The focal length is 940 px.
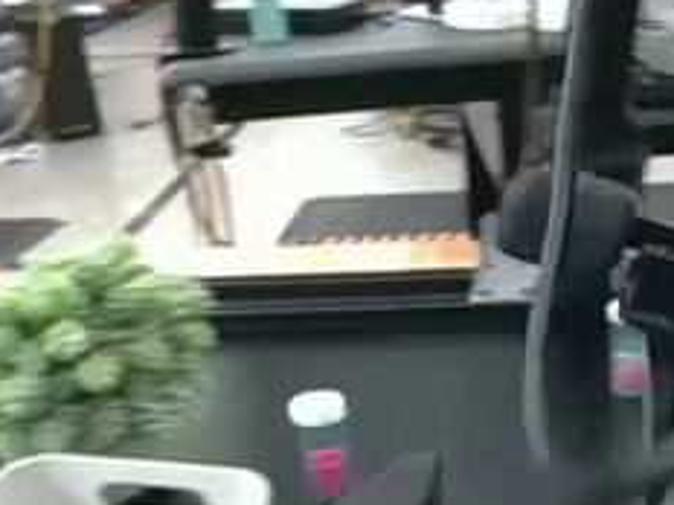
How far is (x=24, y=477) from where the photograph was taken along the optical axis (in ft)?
1.531

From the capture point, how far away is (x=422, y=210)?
10.230ft

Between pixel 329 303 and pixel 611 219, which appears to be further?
pixel 329 303

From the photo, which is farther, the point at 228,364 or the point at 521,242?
the point at 228,364

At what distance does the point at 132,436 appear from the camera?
516mm

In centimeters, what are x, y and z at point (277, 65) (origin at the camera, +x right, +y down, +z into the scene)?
(-5.5, -18.7, 99.1)

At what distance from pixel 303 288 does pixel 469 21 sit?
0.416 m

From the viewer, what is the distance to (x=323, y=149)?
3.817 meters

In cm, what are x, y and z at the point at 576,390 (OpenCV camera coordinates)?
(15.8, 9.1, 60.2)

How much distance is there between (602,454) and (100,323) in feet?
0.951

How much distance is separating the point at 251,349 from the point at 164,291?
179 mm

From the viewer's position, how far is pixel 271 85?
1.002 m

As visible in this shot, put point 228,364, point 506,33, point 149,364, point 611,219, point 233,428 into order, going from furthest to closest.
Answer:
point 506,33 → point 228,364 → point 233,428 → point 149,364 → point 611,219

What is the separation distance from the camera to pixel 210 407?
648mm

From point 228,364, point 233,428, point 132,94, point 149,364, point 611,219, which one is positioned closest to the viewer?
point 611,219

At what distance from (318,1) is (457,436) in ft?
2.229

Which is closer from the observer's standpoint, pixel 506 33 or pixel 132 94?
pixel 506 33

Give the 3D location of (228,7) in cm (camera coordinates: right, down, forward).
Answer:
(-11.2, -26.6, 108.9)

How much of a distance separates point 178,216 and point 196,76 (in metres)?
2.454

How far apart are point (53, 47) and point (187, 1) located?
3.353 meters

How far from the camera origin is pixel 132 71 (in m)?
4.966

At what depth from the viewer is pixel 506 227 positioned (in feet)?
0.948

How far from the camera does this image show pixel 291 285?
782 mm
